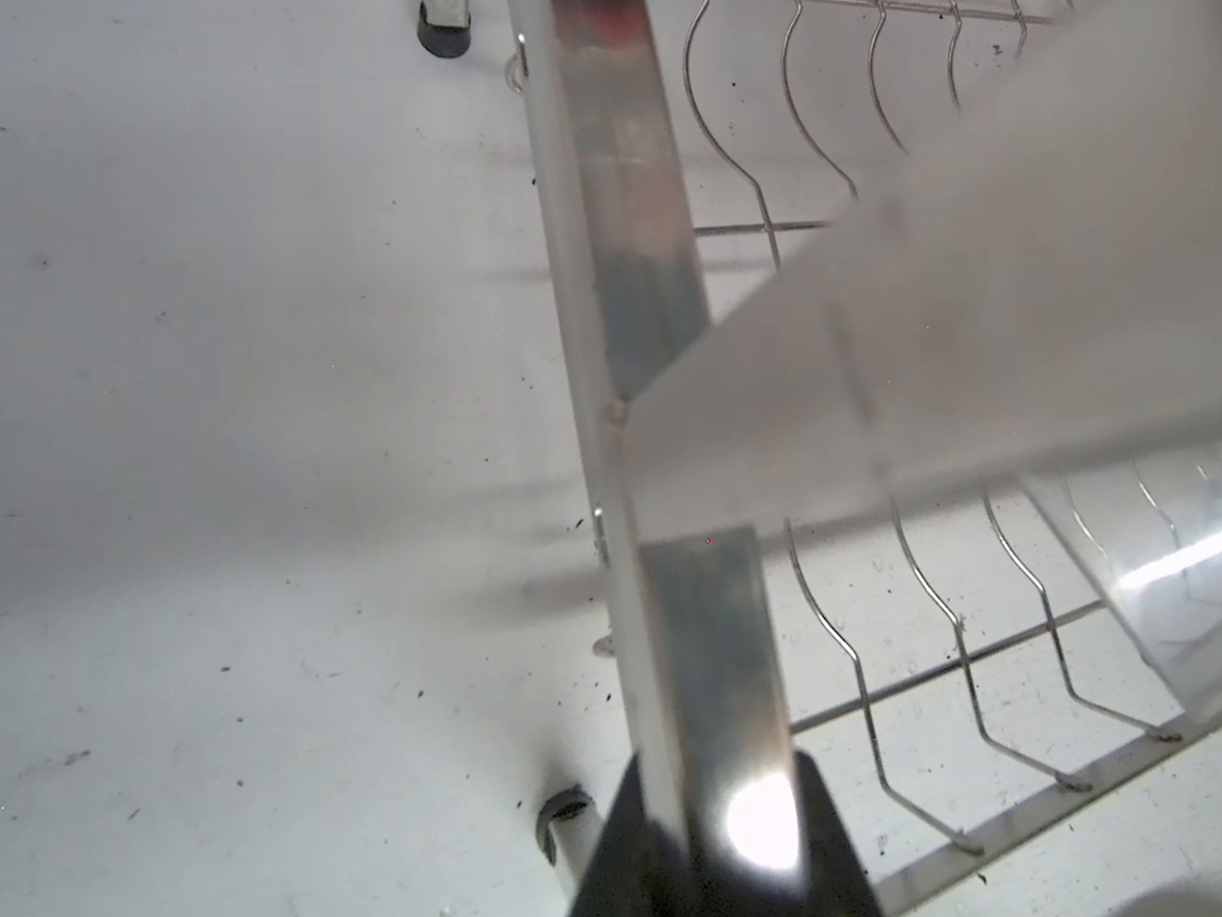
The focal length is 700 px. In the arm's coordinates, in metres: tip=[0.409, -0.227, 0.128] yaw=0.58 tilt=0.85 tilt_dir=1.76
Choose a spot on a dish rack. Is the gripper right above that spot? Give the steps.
Dish rack: pixel (661, 205)
Spot straight below the gripper: (543, 692)
Gap right in the image ≈ -0.019 m, after correcting for the viewing angle (in raw pixels, the point is right of the landing spot)
Gap up in the image ≈ 0.058 m
Image right, in the arm's axes = (cos(yaw), sin(yaw)) = (cos(0.58), sin(0.58)) = (0.836, 0.548)
Image up, in the arm's axes = (-sin(yaw), cos(yaw)) = (-0.548, 0.836)
Move = gap right × image right + gap up × image up = -0.019 × (0.836, 0.548) + 0.058 × (-0.548, 0.836) = (-0.048, 0.038) m
New position = tip + move = (0.409, -0.227) + (-0.048, 0.038) = (0.361, -0.189) m
Length of the move = √((-0.048)² + 0.038²) = 0.061 m
Lined up (within 0.02 m)? 0.061 ≥ 0.02, so no
